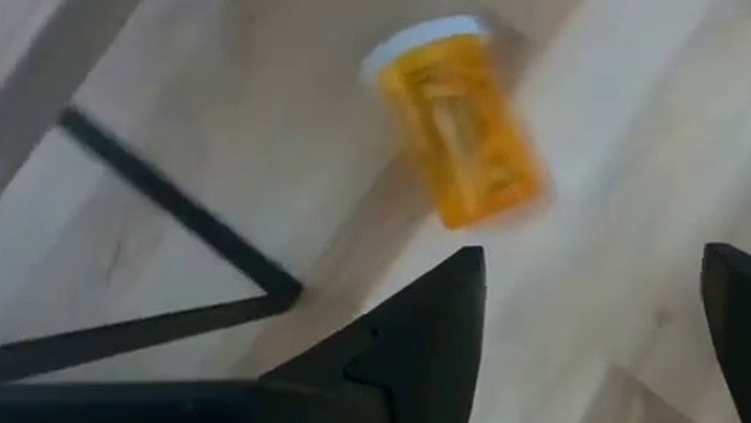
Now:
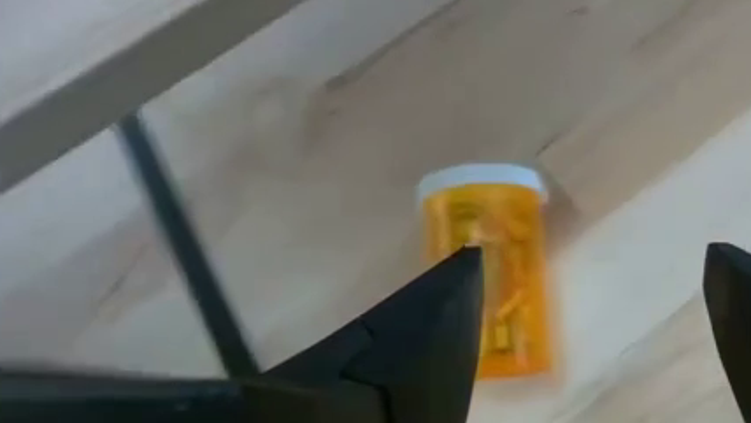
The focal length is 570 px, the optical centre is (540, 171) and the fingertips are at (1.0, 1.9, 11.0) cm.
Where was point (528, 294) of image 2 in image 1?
[501, 130]
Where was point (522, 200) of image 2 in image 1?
[468, 48]
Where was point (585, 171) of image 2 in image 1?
[521, 1]
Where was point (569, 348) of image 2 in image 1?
[554, 166]
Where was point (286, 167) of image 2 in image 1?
[229, 88]
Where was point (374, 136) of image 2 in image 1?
[302, 29]
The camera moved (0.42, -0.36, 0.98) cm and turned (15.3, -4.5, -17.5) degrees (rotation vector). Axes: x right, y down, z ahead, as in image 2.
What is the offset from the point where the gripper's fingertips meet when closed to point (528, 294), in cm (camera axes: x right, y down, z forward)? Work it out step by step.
In image 1: (501, 130)
Lens distortion: small
Without the rotation = (501, 130) rotated by (-15.3, 4.5, 17.5) degrees = (536, 278)
Parallax in y = 278 - 294 = -16 px
Pixels from centre = 278 - 171 = 107 px
Depth = (focal length · move down - pixels from centre · move ahead) / parallax = (570 · (-0.36) - 107 · 0.98) / (-16) = (-205.2 - 104.86) / (-16) = -310.06 / (-16) = 19.4 cm
Right of the camera = (x - centre x) · depth / focal length = (528 - 540) · 19.4 / 570 = -0.4 cm
Down from the camera = (y - centre y) · depth / focal length = (294 - 171) · 19.4 / 570 = 4.2 cm
From the fingertips = (right, down, depth) - fingertips = (-0.4, 4.2, 19.4) - (1.0, 1.9, 11.0) = (-1.4, 2.3, 8.4) cm
Would the fingertips close on that exact spot? no
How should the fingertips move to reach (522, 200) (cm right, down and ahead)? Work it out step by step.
In image 1: (468, 48)
Lens distortion: small
Without the rotation = (468, 48) rotated by (-15.3, 4.5, 17.5) degrees = (530, 191)
Parallax in y = 191 - 200 = -9 px, too small to triangulate
Depth by eye ≈ 20.1 cm
Right of the camera = (x - centre x) · depth / focal length = (522 - 540) · 20.1 / 570 = -0.6 cm
Down from the camera = (y - centre y) · depth / focal length = (200 - 171) · 20.1 / 570 = 1.0 cm
From the fingertips = (right, down, depth) - fingertips = (-0.6, 1.0, 20.1) - (1.0, 1.9, 11.0) = (-1.6, -0.9, 9.1) cm
Would the fingertips close on that exact spot? no
